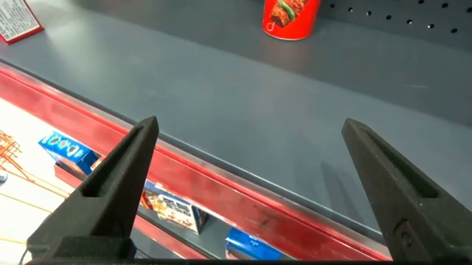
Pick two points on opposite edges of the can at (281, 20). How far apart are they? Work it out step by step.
Physical size ≈ 5.4 cm
Edge pixels: (262, 20), (314, 20)
Size in the image = 314 − 262 = 52 px
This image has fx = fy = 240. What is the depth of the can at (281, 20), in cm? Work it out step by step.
Depth = focal length × physical size ÷ size in the image = 240 × 5.4 ÷ 52 = 24.9 cm
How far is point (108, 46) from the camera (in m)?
0.251
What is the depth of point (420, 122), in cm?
18.8
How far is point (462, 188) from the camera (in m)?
0.156
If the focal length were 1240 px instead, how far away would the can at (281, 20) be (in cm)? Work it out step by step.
Depth = focal length × physical size ÷ size in the image = 1240 × 5.4 ÷ 52 = 128.8 cm
